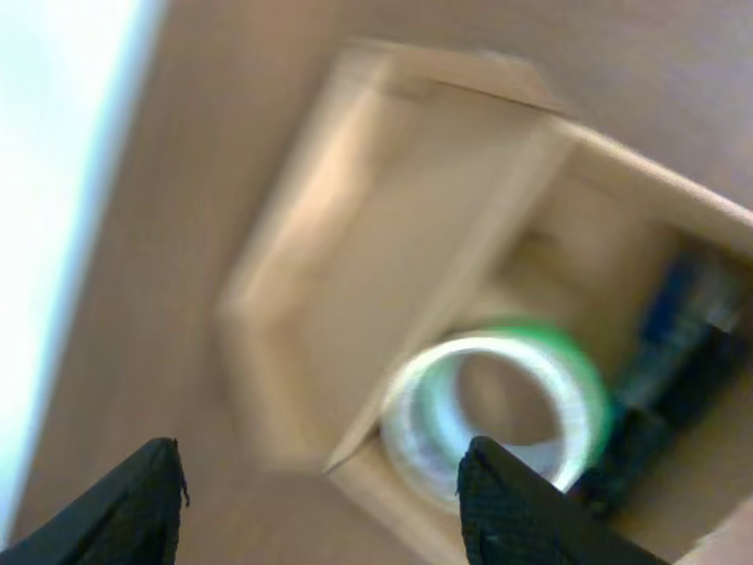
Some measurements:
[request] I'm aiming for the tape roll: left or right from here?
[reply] Right.
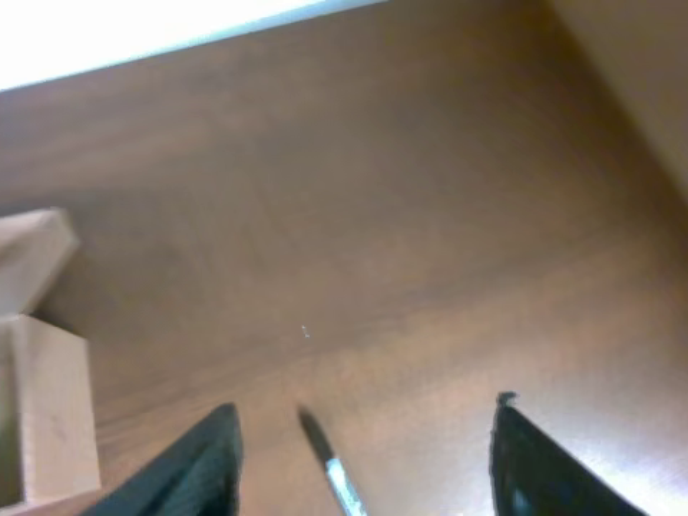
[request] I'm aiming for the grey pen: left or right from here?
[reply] Left.
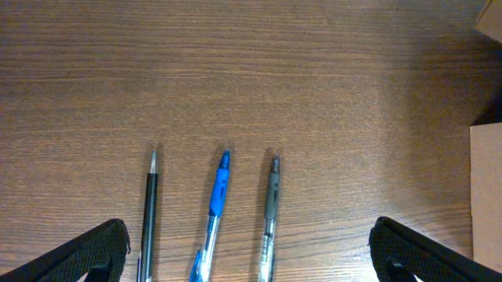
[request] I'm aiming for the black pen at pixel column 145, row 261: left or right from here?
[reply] Left.
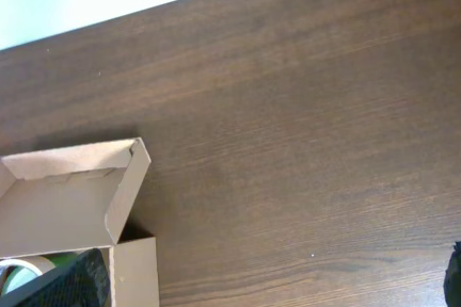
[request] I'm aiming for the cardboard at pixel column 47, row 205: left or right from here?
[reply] Left.
